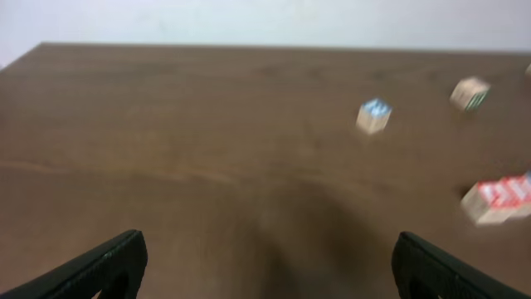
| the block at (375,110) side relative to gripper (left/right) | Right |
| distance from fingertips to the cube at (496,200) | 0.28 meters |
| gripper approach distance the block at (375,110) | 0.28 meters |
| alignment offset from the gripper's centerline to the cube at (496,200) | Right 0.23 meters; down 0.09 meters |
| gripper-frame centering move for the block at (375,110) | Right 0.14 meters; down 0.04 meters |
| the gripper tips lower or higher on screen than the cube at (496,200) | Lower |
